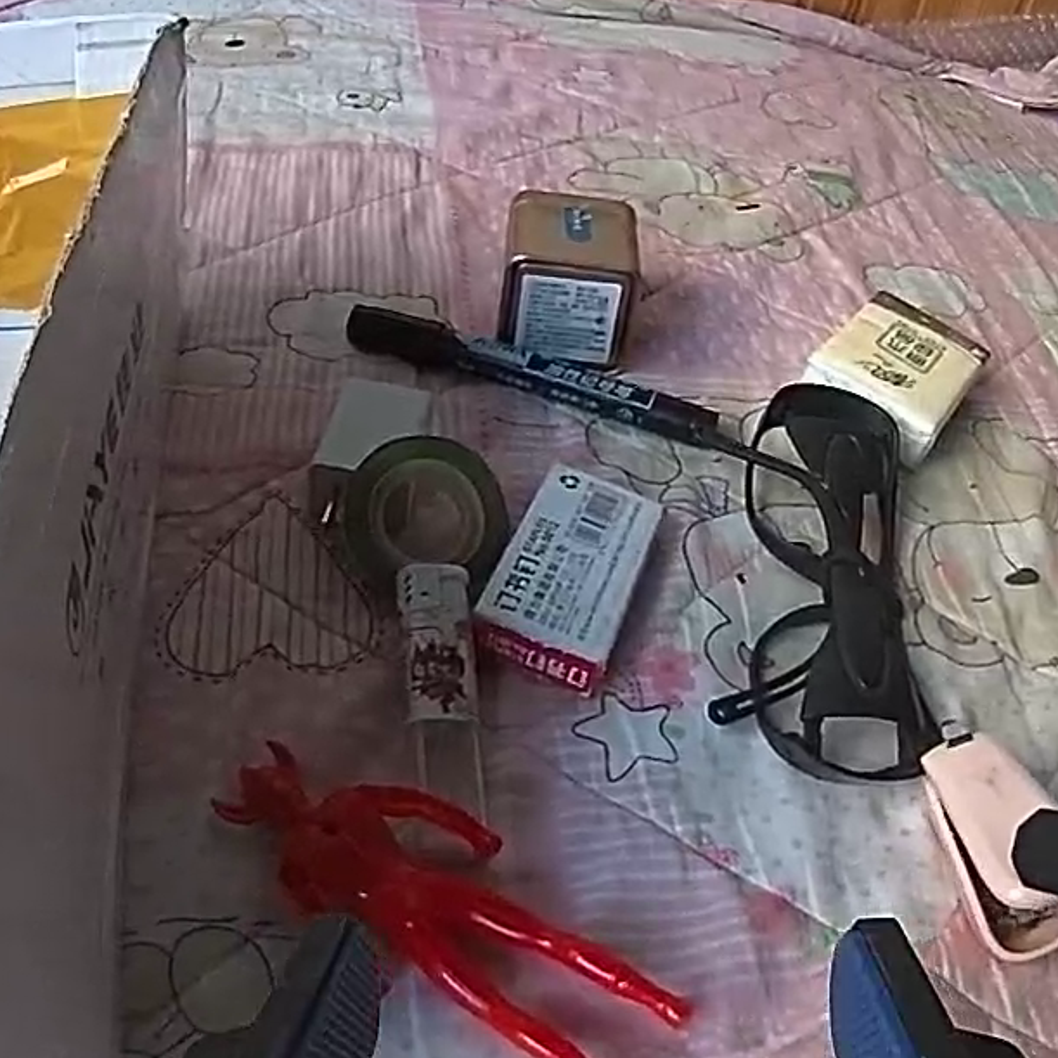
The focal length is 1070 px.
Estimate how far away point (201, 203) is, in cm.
40.2
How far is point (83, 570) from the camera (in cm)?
19.3
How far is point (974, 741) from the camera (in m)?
0.27
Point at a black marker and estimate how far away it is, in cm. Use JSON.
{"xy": [535, 373], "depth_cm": 35.7}
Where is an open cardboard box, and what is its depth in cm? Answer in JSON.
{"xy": [33, 598], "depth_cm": 15.6}
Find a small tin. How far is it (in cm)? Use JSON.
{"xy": [574, 277], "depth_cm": 34.4}
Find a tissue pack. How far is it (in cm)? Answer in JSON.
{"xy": [908, 364], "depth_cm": 38.0}
